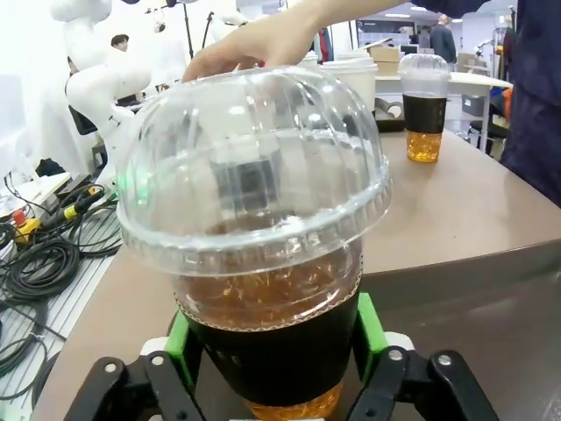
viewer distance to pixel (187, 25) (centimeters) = 226
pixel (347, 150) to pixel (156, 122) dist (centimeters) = 5
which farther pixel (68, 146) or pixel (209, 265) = pixel (68, 146)
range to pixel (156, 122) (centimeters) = 8
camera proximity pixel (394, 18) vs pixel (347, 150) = pixel (347, 150)
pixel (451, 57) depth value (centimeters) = 483
